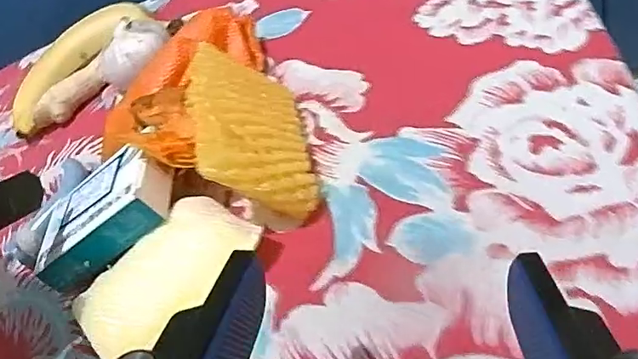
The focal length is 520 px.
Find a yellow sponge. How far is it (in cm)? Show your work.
Location: (248, 134)
Edges: (185, 99), (312, 168)
Size in pixels = √((312 - 185)² + (168 - 99)²) = 145 px
Actual size ≈ 6.1 cm
Distance = focal length · actual size / size in pixels = 520 · 6.1 / 145 = 21.9 cm
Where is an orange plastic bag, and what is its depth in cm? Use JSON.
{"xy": [149, 119], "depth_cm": 23.5}
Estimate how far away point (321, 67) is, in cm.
28.8
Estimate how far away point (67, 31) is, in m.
0.363
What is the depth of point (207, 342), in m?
0.084
